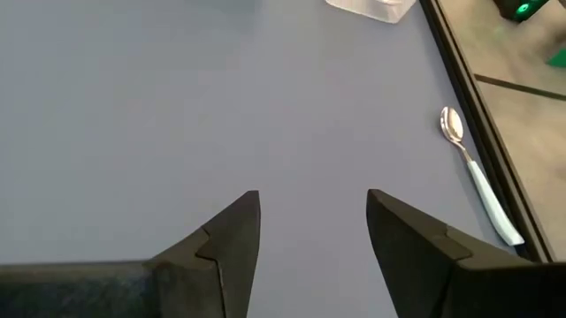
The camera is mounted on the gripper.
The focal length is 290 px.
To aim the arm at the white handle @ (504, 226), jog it 201 millimetres to the right and 99 millimetres down.
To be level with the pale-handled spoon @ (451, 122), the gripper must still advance 227 millimetres.
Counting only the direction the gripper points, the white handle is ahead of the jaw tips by 137 millimetres.
